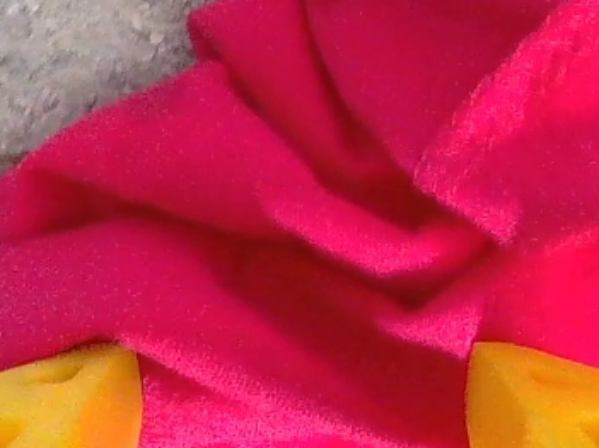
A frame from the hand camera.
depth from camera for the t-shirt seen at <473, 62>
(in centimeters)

8.4

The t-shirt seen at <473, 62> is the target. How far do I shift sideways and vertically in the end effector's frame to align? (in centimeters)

2.1 right, 4.3 up

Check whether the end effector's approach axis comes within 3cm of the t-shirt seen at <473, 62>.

No.

